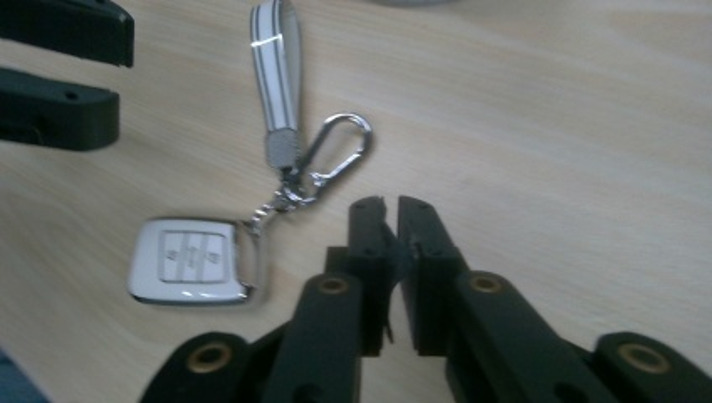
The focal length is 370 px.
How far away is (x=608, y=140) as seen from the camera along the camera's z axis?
0.430ft

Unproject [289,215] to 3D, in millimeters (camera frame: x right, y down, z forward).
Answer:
(-29, 7, 163)

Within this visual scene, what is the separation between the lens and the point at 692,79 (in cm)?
12.8

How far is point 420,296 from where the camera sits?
0.248 feet

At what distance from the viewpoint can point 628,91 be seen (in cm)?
13.3

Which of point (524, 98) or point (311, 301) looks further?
point (524, 98)

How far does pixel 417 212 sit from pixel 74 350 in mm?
189

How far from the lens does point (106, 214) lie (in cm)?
19.7

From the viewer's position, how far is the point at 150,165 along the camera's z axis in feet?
0.645

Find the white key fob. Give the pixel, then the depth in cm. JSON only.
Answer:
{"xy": [192, 259], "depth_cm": 15.4}

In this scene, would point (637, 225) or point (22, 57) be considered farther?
point (22, 57)

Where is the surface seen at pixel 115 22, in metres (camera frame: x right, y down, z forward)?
(-0.087, -0.065, 0.131)

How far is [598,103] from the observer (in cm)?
13.5

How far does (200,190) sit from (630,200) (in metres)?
0.181

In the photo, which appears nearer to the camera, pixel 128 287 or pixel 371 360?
pixel 371 360

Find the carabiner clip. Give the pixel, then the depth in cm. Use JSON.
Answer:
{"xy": [336, 146], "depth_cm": 16.4}

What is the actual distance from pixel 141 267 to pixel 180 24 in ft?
0.489

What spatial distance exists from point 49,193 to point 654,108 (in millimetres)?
302

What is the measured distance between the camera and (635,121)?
130 millimetres
